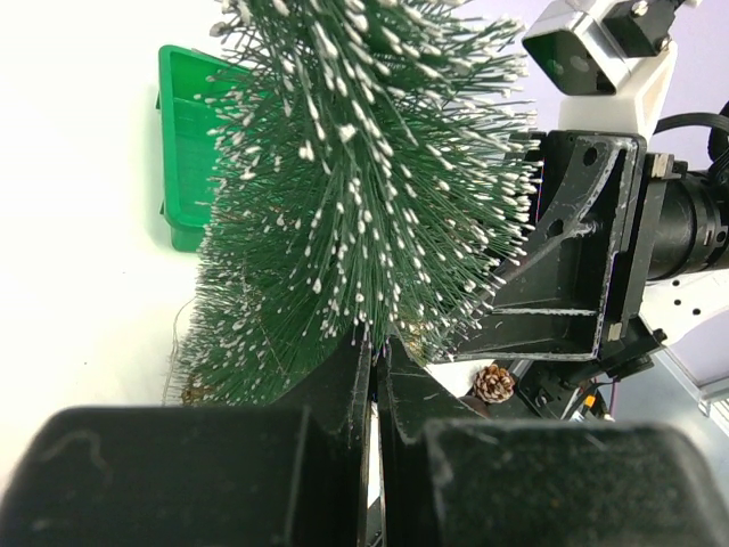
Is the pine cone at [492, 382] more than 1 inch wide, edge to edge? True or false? true
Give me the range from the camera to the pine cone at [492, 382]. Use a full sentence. From where the picture was taken, the pine cone at [492, 382] is about 20.2 inches away.
